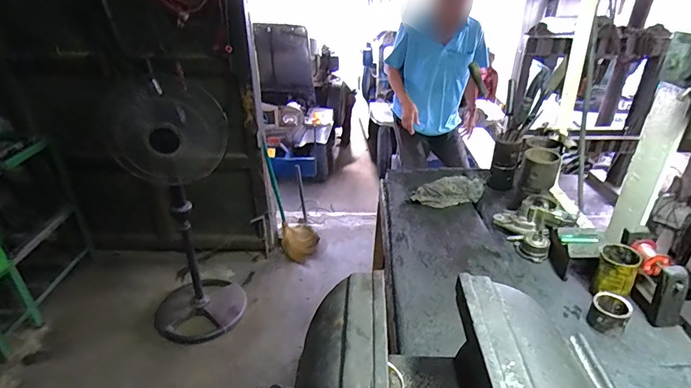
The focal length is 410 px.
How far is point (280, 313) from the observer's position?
6.699 feet

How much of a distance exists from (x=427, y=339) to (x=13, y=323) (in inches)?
77.51

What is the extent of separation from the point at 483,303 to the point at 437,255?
0.547 metres

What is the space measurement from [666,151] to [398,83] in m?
1.274

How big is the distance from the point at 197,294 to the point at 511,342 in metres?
1.843

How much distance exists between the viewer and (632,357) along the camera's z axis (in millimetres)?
783

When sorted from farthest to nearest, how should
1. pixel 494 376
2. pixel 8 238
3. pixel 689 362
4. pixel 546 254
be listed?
pixel 8 238
pixel 546 254
pixel 689 362
pixel 494 376

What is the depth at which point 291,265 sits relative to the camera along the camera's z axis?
2.330 meters

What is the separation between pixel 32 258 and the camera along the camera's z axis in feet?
6.812

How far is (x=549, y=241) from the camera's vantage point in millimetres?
1033

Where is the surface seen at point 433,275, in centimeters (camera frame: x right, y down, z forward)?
(21.5, 20.1, 100.4)

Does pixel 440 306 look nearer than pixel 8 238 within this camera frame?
Yes

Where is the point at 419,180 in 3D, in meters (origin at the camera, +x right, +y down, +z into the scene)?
(0.258, -0.048, 1.420)

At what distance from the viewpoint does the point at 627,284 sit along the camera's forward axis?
860 millimetres

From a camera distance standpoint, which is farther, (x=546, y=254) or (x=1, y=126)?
(x=1, y=126)

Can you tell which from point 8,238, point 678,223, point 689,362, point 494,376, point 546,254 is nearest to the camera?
point 494,376

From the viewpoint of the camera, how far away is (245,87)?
191.0cm

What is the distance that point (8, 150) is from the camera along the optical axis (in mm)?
1816

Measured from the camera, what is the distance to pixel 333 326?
52.0 cm

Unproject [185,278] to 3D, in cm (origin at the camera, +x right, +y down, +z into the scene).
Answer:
(-83.6, 44.0, 213.0)

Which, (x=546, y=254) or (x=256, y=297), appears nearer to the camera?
(x=546, y=254)

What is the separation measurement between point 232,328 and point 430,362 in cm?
154.8

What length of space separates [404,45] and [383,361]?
73.82 inches
